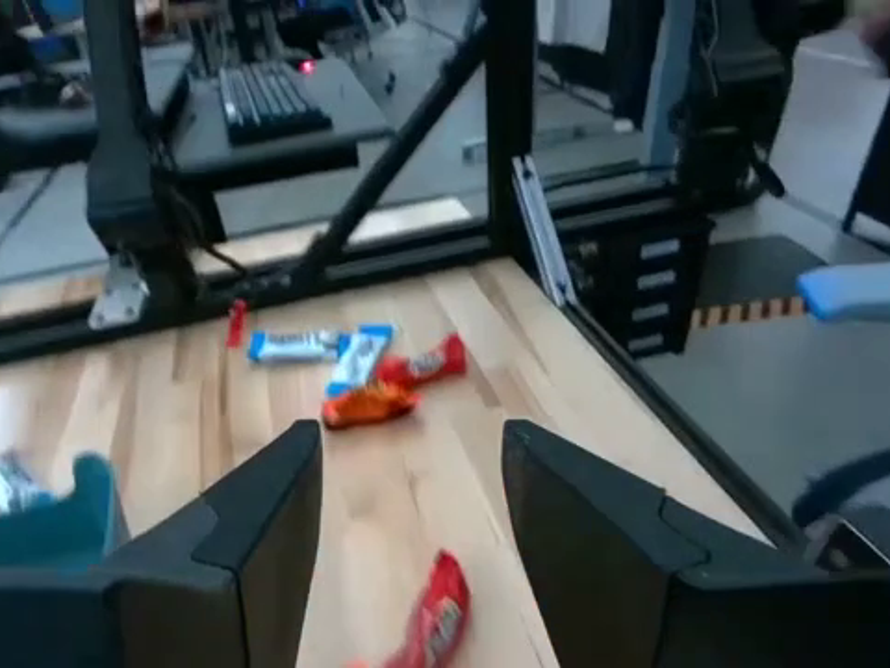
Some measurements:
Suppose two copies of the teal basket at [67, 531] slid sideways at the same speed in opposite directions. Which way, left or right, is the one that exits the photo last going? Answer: right
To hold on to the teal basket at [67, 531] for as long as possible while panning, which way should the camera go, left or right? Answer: left
